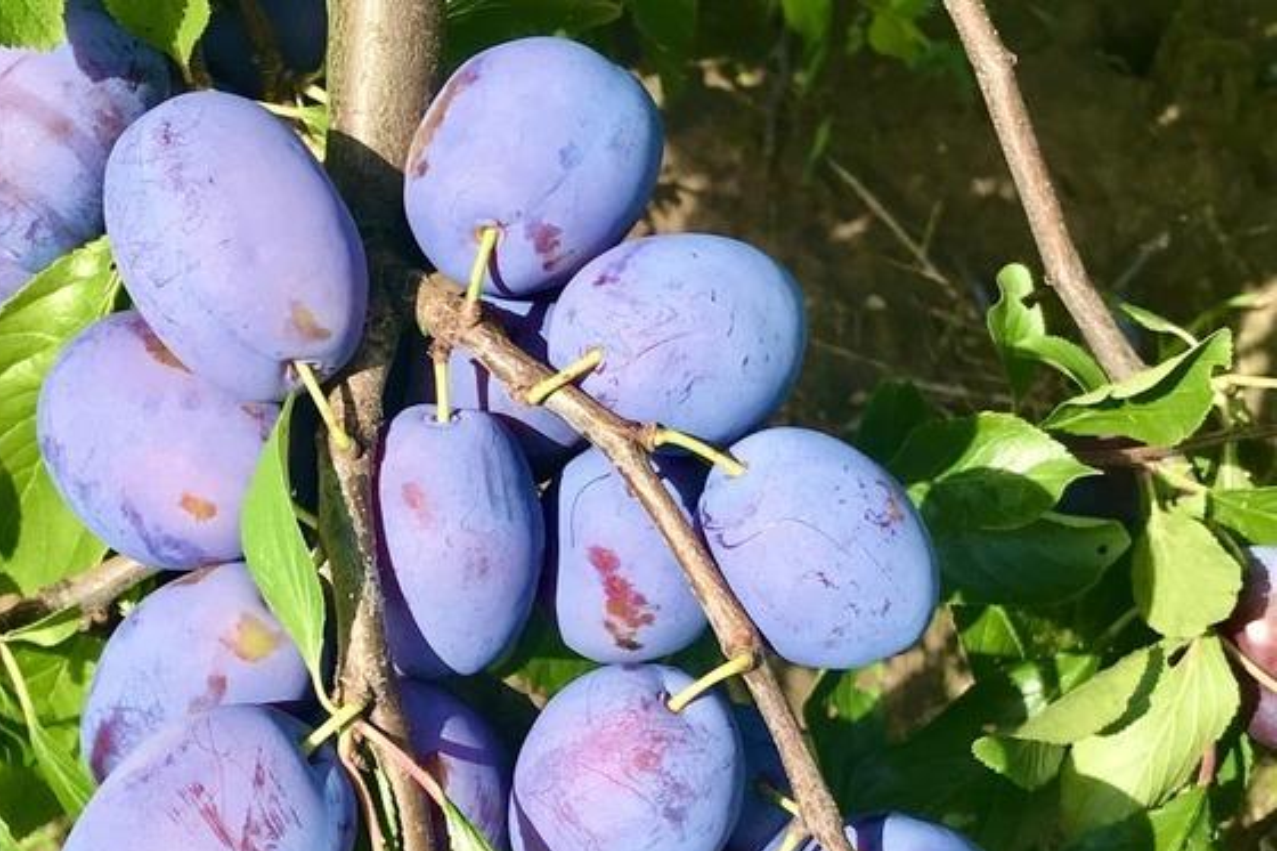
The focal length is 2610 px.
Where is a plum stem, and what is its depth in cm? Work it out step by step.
Location: (712, 681)
Opposite edges: (667, 706), (755, 655)
Size in pixels = sqrt((755 - 667)**2 + (706 - 655)**2) = 102 px
Physical size ~ 1.6 cm
Depth = focal length * physical size / size in pixels = 2610 * 1.6 / 102 = 40.9 cm
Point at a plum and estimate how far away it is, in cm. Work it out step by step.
Location: (236, 242)
Opposite edges: (156, 108), (322, 375)
Size in pixels = sqrt((322 - 156)**2 + (375 - 108)**2) = 314 px
Physical size ~ 4.9 cm
Depth = focal length * physical size / size in pixels = 2610 * 4.9 / 314 = 40.7 cm
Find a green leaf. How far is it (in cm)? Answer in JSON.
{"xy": [5, 446], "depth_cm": 48.5}
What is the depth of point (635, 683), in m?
0.428
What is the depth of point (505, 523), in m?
0.417
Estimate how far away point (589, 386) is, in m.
0.422
